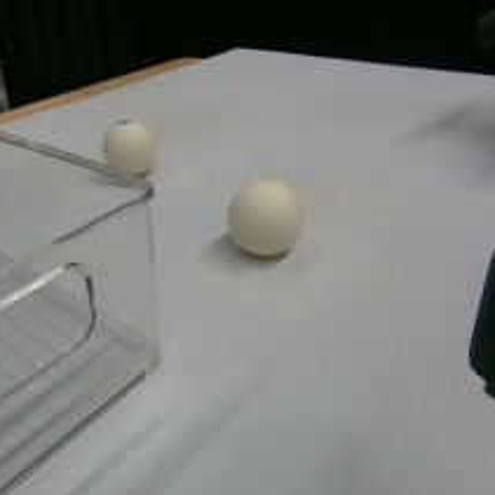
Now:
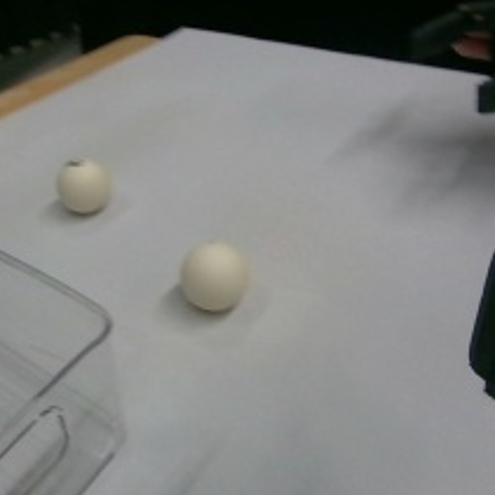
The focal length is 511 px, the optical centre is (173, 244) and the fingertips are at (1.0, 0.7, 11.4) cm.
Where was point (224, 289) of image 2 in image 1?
[277, 229]
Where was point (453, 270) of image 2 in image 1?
out of view
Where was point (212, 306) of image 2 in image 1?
[262, 250]
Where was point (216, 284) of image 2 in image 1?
[269, 223]
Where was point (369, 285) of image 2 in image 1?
[438, 245]
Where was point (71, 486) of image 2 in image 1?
[95, 399]
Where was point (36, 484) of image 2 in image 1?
[57, 390]
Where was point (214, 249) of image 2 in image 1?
[268, 186]
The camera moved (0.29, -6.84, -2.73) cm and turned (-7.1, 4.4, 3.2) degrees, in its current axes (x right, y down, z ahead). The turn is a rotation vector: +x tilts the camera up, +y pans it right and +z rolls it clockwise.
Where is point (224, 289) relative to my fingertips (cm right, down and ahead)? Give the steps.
In image 1: (277, 229)
Lens distortion: small
With the camera's turn undone = (277, 229) rotated by (7.1, -4.4, -3.2) degrees = (235, 161)
Disparity in y = 161 − 289 = -128 px
Pixels from centre = 161 − 244 = -83 px
Depth = (focal length × move down − pixels from centre × move ahead) ÷ disparity = (511 × (-6.84) − (-83) × (-2.73)) ÷ (-128) = (-3495.24 − 226.59) ÷ (-128) = -3721.83 ÷ (-128) = 29.1 cm
Right of the camera = (x − centre x) × depth ÷ focal length = (224 − 173) × 29.1 ÷ 511 = 2.9 cm
Down from the camera = (y − centre y) × depth ÷ focal length = (289 − 244) × 29.1 ÷ 511 = 2.6 cm
From the fingertips = (right, down, depth) − fingertips = (2.9, 2.6, 29.1) − (1.0, 0.7, 11.4) = (1.9, 1.9, 17.7) cm
Would the fingertips close on that exact spot? no
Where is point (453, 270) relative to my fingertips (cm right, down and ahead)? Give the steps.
In image 1: out of view, so can't triangulate
Estimated depth ≈ 32.3 cm
Right of the camera = (x − centre x) × depth ÷ focal length = (453 − 173) × 32.3 ÷ 511 = 17.7 cm
Down from the camera = (y − centre y) × depth ÷ focal length = (270 − 244) × 32.3 ÷ 511 = 1.6 cm
From the fingertips = (right, down, depth) − fingertips = (17.7, 1.6, 32.3) − (1.0, 0.7, 11.4) = (16.7, 0.9, 20.9) cm
Would the fingertips close on that exact spot? no
